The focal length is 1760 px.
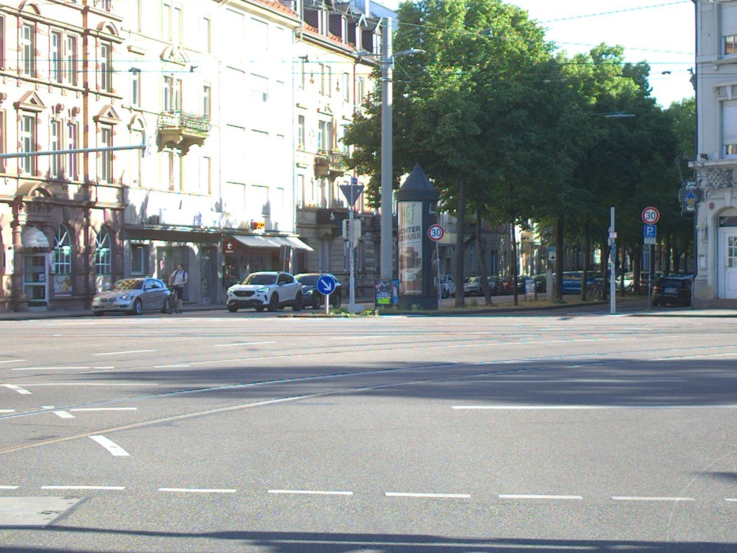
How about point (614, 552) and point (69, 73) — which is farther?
point (69, 73)

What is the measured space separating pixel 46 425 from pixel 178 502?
15.4 ft

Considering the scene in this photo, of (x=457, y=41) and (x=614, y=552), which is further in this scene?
(x=457, y=41)

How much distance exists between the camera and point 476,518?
10.2m

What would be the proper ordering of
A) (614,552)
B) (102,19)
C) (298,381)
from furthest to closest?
(102,19) > (298,381) > (614,552)

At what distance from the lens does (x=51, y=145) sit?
229 feet

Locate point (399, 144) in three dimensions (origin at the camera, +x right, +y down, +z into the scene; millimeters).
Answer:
(1076, -4566, 61621)

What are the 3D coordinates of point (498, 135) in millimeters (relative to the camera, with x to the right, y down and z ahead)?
(5205, -5600, 70495)

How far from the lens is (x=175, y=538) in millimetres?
9067

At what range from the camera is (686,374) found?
21.5 meters

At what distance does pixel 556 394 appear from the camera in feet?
61.7

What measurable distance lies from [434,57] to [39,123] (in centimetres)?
1569

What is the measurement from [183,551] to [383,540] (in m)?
1.07

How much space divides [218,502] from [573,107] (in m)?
60.0

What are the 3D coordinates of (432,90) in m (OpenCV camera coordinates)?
(2.43, -7.03, 67.18)

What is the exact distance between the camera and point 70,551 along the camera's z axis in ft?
28.4

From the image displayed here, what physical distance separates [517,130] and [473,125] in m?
2.03

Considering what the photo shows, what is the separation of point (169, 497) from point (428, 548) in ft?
7.09

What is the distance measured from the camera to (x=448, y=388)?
19.0m

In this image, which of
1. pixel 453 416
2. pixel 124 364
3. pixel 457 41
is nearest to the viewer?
pixel 453 416

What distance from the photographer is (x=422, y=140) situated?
68672mm

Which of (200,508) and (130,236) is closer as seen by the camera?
(200,508)

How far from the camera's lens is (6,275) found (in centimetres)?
6645
